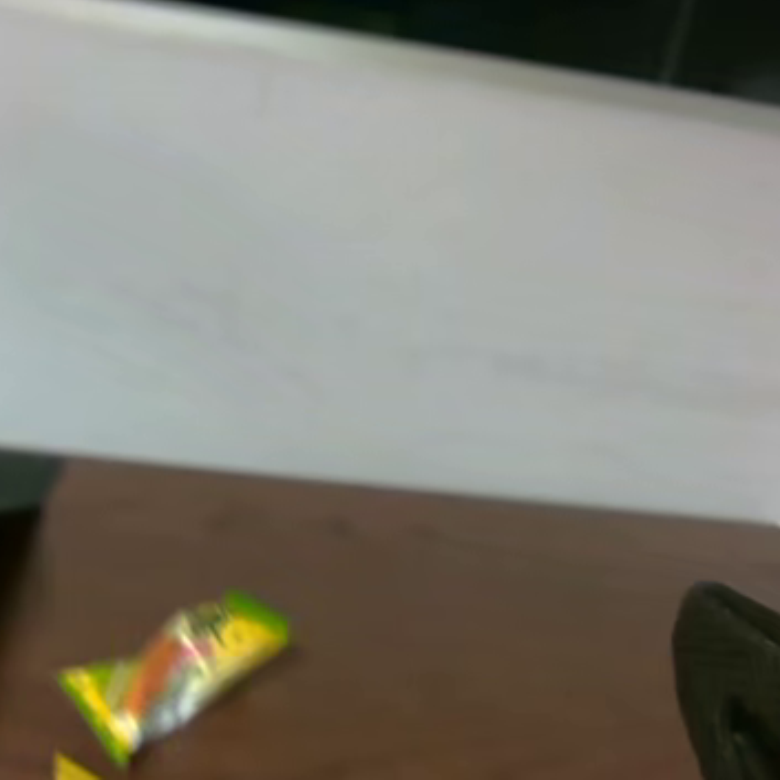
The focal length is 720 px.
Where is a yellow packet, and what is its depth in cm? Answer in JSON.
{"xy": [138, 694], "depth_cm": 34.4}
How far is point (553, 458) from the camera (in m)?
0.67
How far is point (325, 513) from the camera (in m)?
0.60
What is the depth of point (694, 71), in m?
0.62
